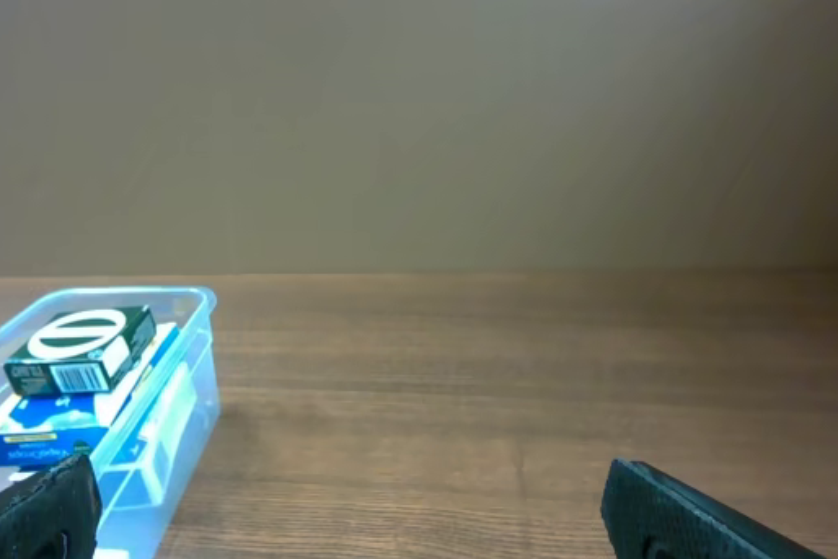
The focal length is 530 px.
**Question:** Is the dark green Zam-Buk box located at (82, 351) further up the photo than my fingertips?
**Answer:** yes

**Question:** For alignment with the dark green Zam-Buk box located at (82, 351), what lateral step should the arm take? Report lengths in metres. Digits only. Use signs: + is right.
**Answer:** -0.166

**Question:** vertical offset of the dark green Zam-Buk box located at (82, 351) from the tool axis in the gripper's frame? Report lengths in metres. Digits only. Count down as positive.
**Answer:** 0.089

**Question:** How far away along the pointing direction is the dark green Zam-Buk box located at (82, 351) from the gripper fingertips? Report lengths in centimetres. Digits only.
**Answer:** 19.1

